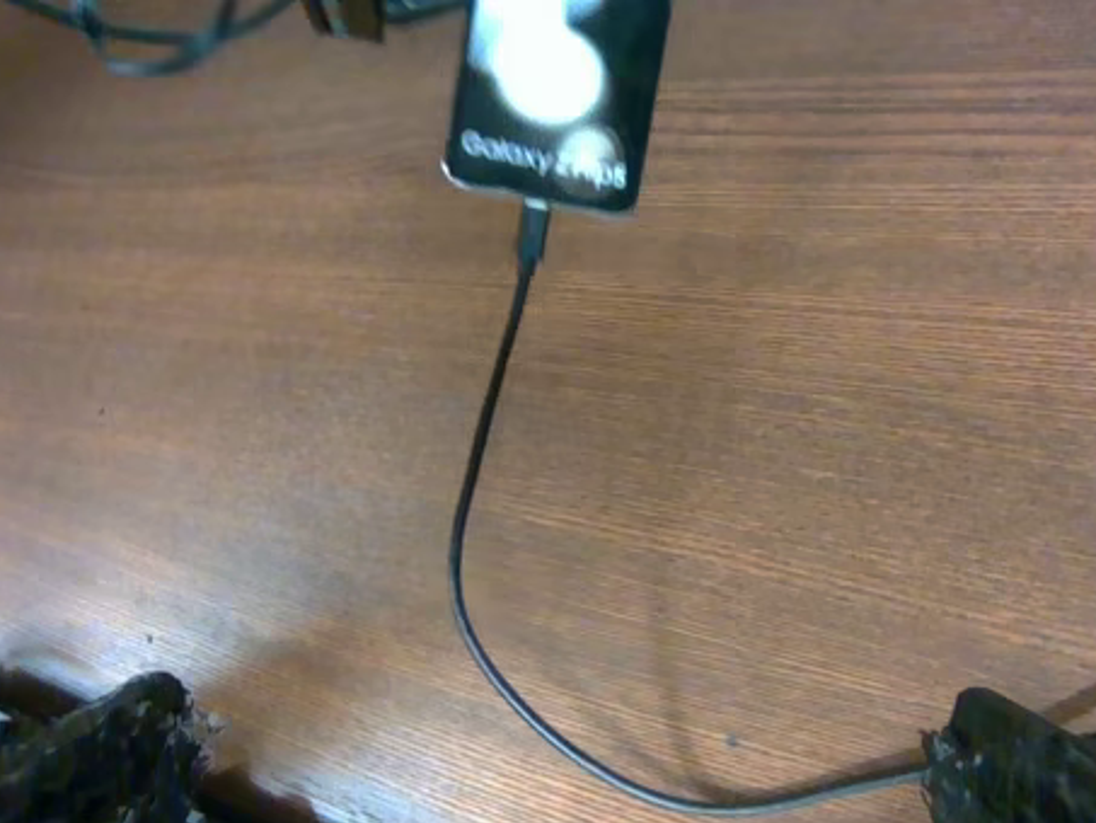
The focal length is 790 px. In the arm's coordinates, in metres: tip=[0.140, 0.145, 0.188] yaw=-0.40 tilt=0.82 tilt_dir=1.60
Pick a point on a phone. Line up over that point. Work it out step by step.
Phone: pixel (562, 56)
Spot straight below the gripper: (810, 692)
Error right in the image ~ -0.053 m
Error up in the image ~ 0.208 m
Image right, in the arm's axes = (cos(yaw), sin(yaw)) = (cos(-0.40), sin(-0.40)) = (0.921, -0.389)
Image up, in the arm's axes = (-sin(yaw), cos(yaw)) = (0.389, 0.921)
Move = error right * image right + error up * image up = -0.053 * (0.921, -0.389) + 0.208 * (0.389, 0.921) = (0.032, 0.212) m
New position = tip + move = (0.140, 0.145) + (0.032, 0.212) = (0.172, 0.357) m
Length of the move = sqrt(0.032**2 + 0.212**2) = 0.214 m
Lined up before moving (within 0.02 m)? 0.214 >= 0.02, so no
